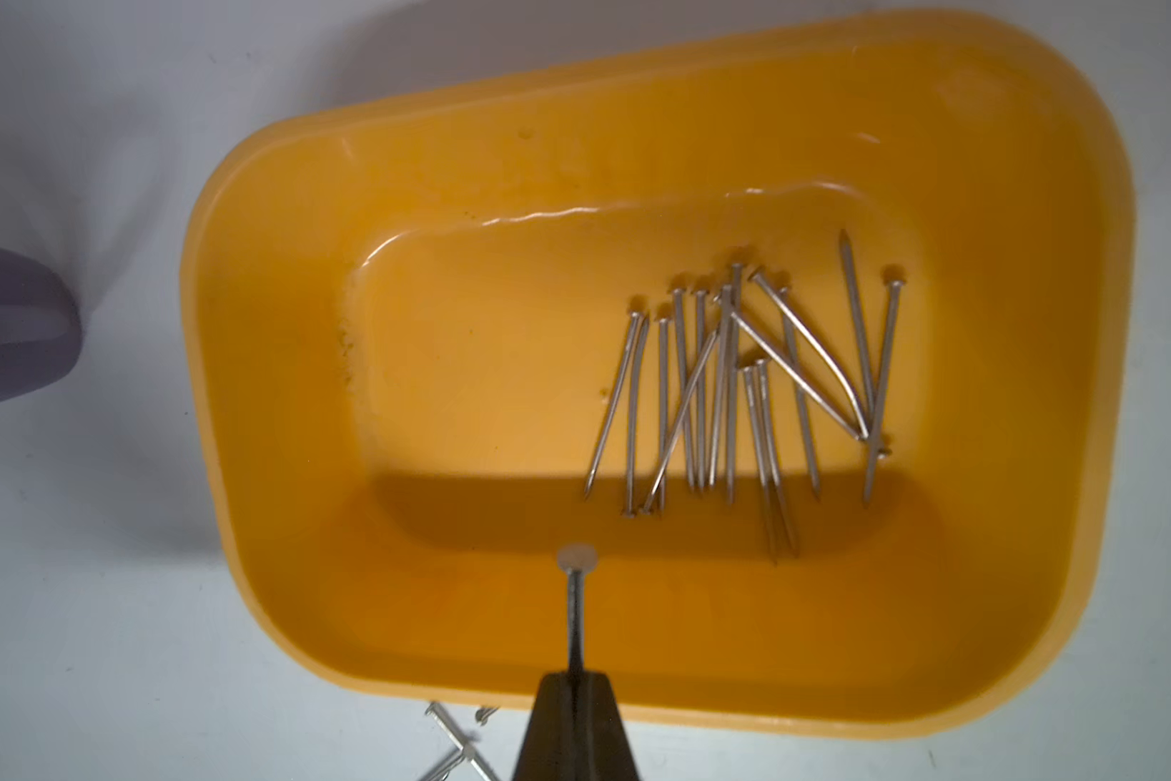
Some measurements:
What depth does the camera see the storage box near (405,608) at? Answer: 18.6 cm
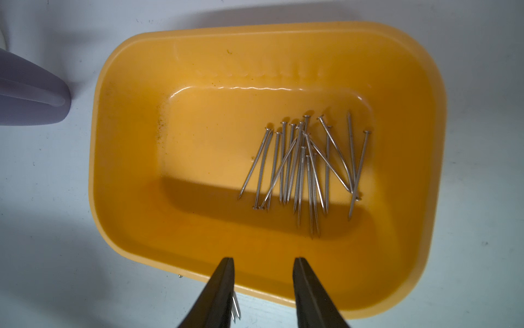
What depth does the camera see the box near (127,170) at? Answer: 17.4 cm
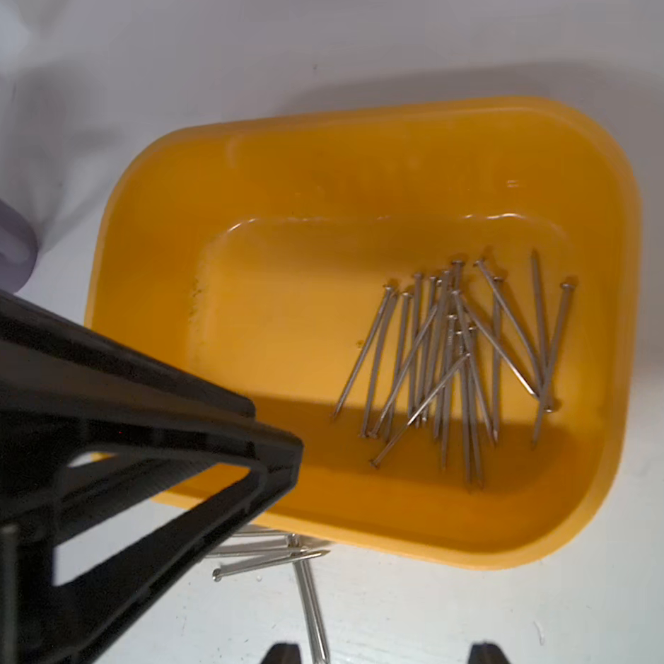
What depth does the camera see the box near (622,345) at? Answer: 16.1 cm
